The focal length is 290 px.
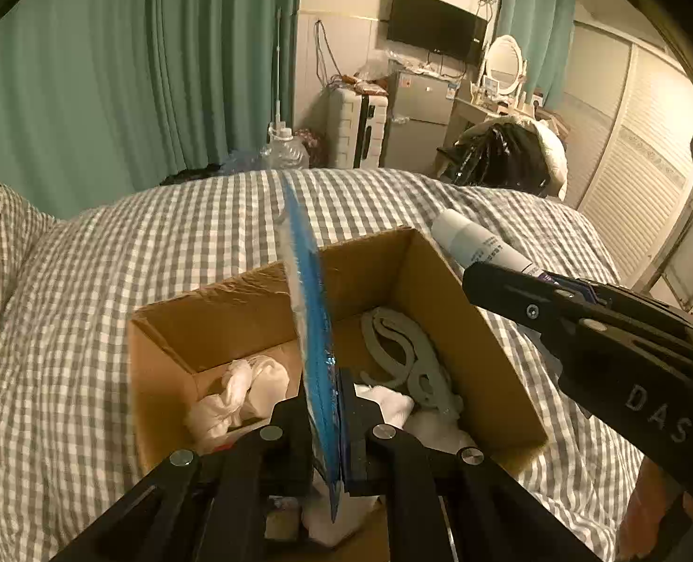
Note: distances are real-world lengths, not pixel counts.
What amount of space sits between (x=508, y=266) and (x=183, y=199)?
437 millimetres

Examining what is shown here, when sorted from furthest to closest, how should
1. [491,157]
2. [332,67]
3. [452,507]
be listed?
[332,67], [491,157], [452,507]

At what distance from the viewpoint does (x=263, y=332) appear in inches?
9.08

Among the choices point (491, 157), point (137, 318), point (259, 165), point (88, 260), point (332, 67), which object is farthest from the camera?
point (332, 67)

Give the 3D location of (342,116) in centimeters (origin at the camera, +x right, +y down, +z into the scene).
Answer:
(-0.6, -91.8, 142.8)

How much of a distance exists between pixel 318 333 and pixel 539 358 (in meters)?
0.32

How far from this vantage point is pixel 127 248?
0.30 m

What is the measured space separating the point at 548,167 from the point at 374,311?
1.20 m

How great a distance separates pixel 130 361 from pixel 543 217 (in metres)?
0.69

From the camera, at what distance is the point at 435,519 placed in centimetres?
4.5

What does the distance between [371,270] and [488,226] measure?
290 mm

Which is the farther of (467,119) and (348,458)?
(467,119)

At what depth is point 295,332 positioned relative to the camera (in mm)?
255

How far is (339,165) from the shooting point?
1647mm

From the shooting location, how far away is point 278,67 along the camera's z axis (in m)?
1.51

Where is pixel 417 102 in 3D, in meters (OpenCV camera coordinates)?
(0.445, -1.079, 1.470)

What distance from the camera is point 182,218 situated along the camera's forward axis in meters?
0.35

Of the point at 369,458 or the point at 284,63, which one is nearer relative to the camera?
the point at 369,458

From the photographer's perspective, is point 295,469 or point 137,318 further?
point 137,318

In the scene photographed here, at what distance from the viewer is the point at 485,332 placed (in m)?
0.17

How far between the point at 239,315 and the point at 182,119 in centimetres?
202.5

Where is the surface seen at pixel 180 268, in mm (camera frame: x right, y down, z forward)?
(-191, -18, 295)

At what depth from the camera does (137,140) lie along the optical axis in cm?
115.7
